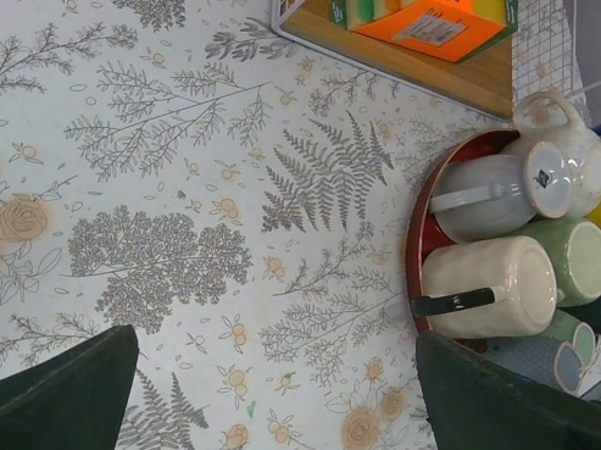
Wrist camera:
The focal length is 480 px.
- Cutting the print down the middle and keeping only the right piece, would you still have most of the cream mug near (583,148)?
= yes
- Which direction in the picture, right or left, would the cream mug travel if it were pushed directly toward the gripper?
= left
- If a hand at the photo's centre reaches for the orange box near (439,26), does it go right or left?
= right
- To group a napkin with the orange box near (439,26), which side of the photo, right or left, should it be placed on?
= right
